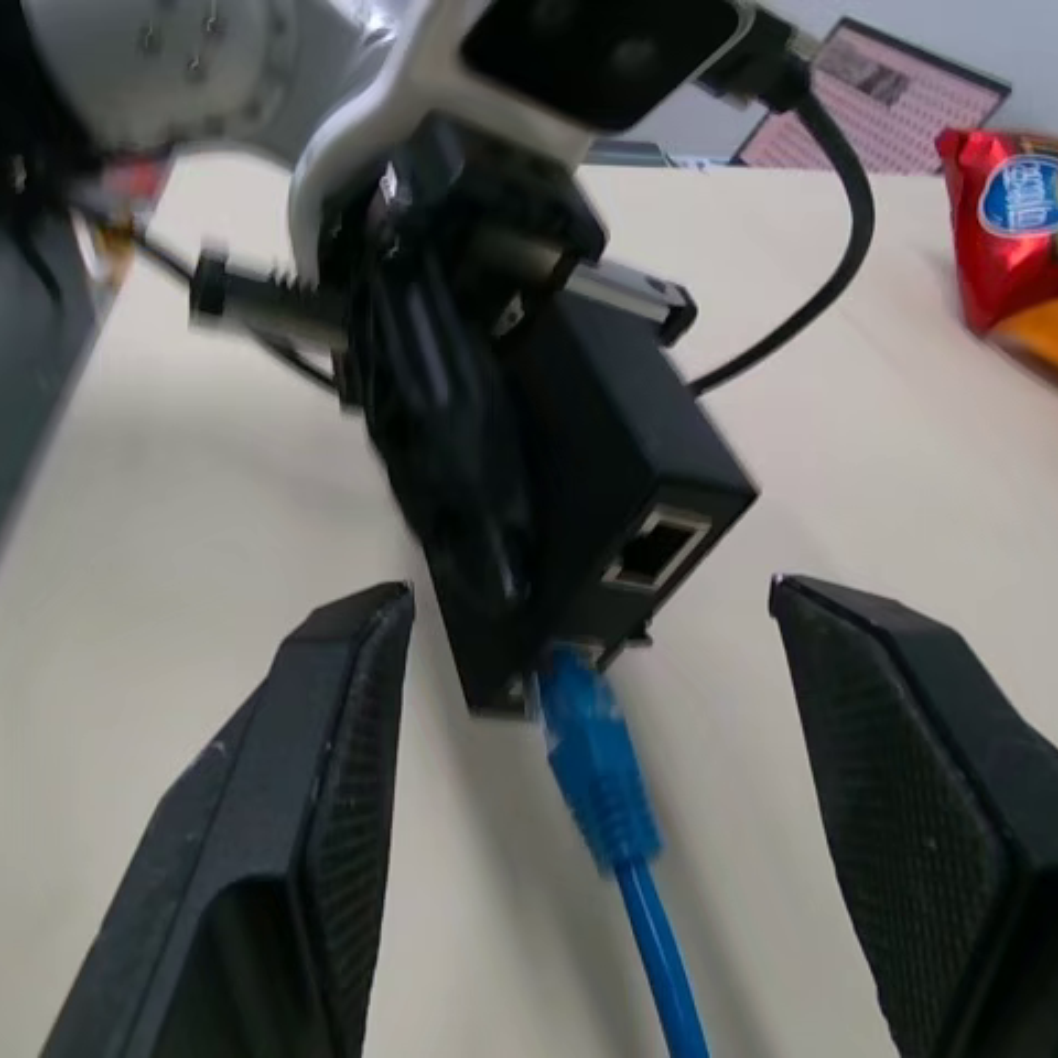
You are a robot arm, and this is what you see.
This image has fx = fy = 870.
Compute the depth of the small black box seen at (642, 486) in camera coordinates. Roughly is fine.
About 0.12 m.
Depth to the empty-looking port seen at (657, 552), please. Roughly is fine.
About 0.13 m.
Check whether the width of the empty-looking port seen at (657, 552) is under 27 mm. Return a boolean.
True
